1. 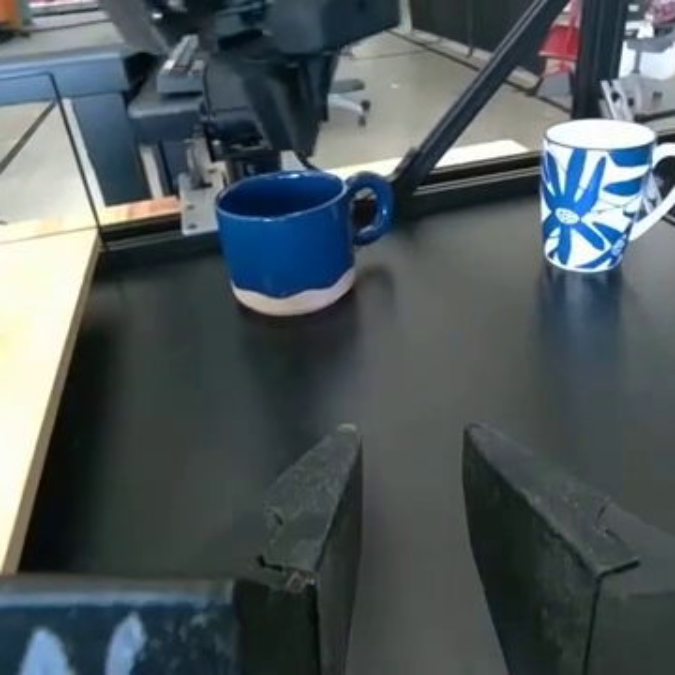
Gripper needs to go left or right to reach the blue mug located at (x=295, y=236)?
Left

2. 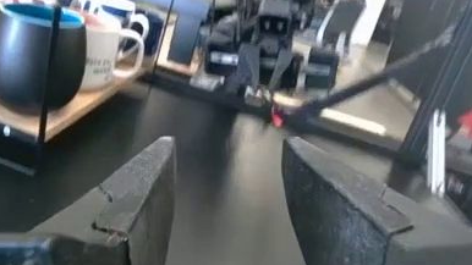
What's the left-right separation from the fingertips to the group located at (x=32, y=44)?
Left: 16.4 cm

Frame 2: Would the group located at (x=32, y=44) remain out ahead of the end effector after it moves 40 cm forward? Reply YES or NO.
NO

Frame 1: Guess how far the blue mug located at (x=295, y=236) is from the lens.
44.6 cm

